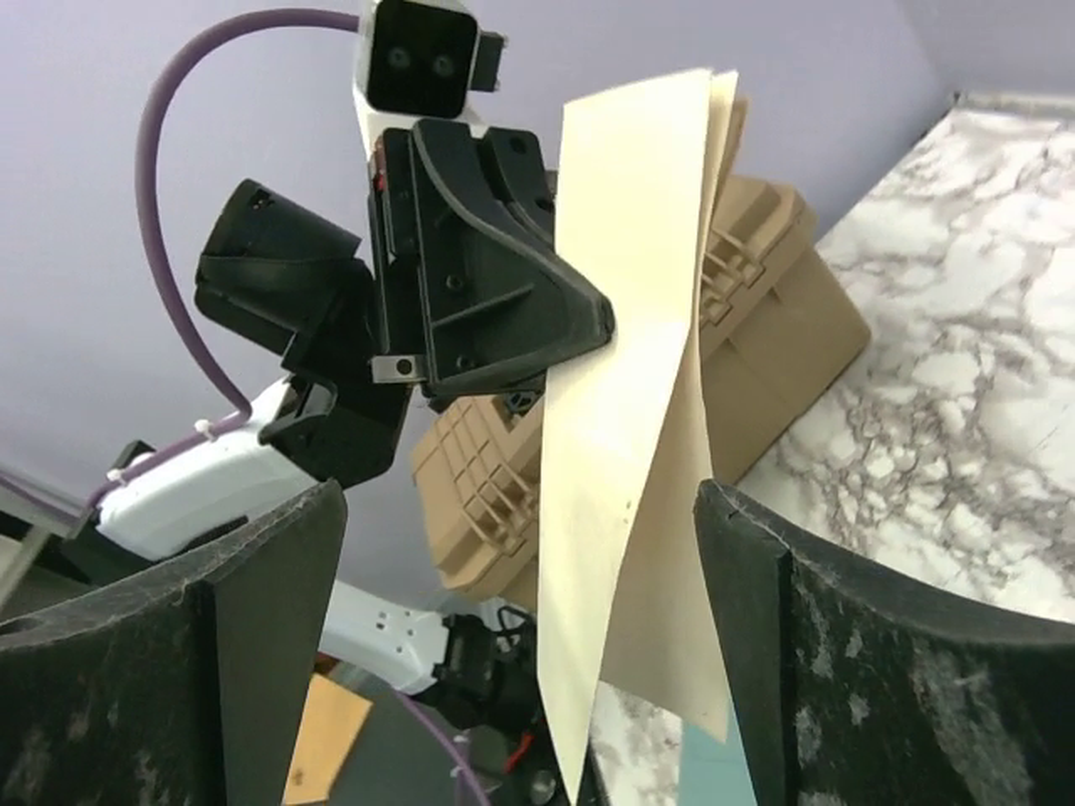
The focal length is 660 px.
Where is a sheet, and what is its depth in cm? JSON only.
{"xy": [625, 444], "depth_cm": 16.9}
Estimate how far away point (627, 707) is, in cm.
60.5
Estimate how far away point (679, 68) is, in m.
0.698
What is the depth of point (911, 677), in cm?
6.1
